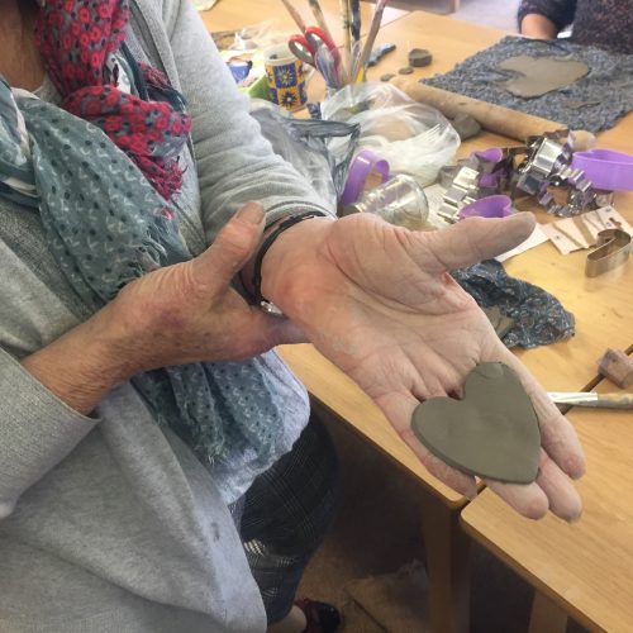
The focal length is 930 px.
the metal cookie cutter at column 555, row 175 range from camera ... 0.806 m.
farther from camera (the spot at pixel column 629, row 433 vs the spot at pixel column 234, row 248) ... The spot at pixel column 629, row 433.
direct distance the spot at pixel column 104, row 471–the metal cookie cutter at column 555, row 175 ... 0.461 m.
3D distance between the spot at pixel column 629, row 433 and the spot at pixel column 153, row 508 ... 0.324 m.
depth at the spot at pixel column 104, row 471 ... 0.589 m.
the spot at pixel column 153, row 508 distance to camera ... 0.593 m.
